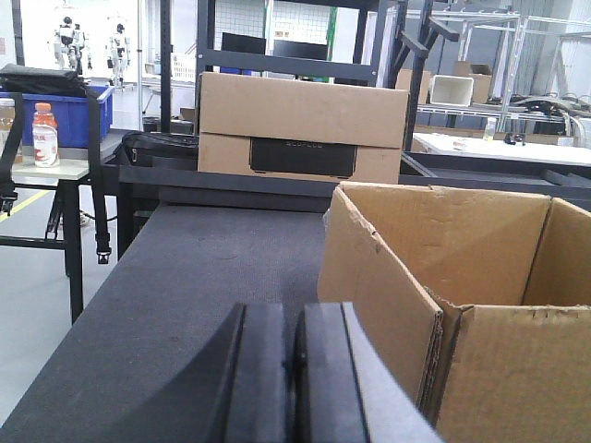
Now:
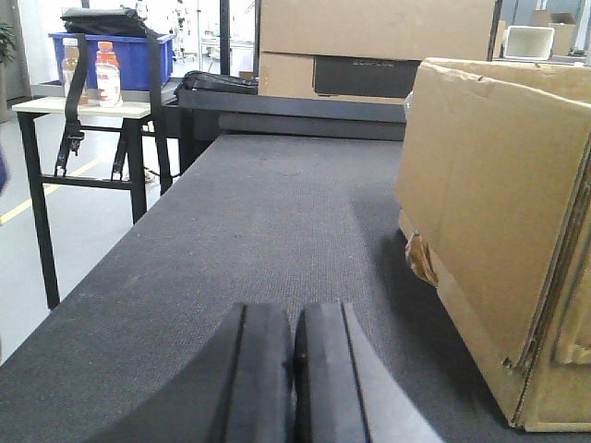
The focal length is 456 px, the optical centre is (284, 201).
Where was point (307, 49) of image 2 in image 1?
[244, 131]
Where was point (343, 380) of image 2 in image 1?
on the gripper
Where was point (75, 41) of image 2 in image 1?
[11, 101]
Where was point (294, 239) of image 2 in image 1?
hidden
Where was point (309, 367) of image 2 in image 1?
on the gripper
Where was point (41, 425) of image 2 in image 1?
out of view
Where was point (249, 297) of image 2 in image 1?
hidden
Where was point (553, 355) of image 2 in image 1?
out of view
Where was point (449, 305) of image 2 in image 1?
hidden
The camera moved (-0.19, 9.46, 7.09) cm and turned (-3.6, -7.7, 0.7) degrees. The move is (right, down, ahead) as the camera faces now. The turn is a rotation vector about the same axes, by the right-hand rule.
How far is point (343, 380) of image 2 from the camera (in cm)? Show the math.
In image 1: it moves with the camera, so can't triangulate
Estimated depth ≈ 7.6 cm
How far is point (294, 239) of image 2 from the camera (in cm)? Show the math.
In image 1: hidden, so can't triangulate
Estimated depth ≈ 52.0 cm
